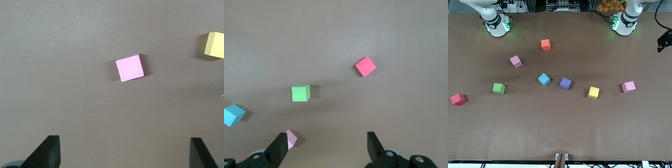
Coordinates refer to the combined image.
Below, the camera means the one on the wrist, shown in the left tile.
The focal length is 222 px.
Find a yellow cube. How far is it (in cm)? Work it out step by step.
Position in the image: (222, 45)
Endpoints: (218, 57), (223, 33)
Span in the image = sqrt((223 - 218)^2 + (57 - 33)^2) = 25 px
Real span: about 6.5 cm
Distance = focal length * real span / span in the image = 222 * 6.5 / 25 = 57.7 cm
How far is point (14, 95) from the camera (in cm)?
66.3
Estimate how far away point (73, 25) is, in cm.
63.5
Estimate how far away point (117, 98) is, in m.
0.66
